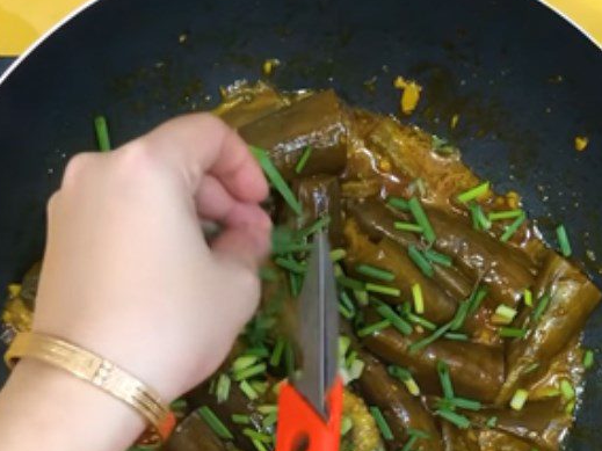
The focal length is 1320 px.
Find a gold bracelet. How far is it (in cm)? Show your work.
Position in the image: (94, 375)
Edges: (16, 335), (174, 416)
Size in pixels = √((174 − 16)² + (416 − 335)²) = 178 px
Actual size ≈ 6.3 cm
Depth = focal length × actual size / size in pixels = 1320 × 6.3 / 178 = 46.7 cm
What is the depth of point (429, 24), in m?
0.633
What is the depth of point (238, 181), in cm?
53.1
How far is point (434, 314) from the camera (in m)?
0.647
